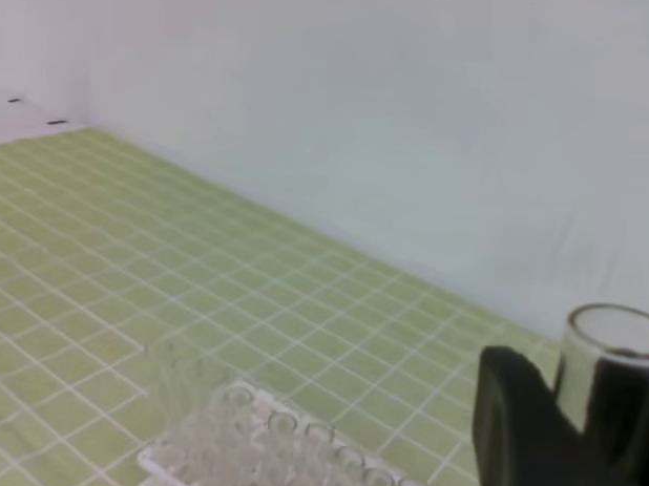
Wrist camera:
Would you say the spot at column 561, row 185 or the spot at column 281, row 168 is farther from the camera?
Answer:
spot at column 281, row 168
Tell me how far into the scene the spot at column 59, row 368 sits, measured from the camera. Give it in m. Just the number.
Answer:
0.552
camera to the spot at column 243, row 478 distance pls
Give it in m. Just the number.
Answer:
0.388
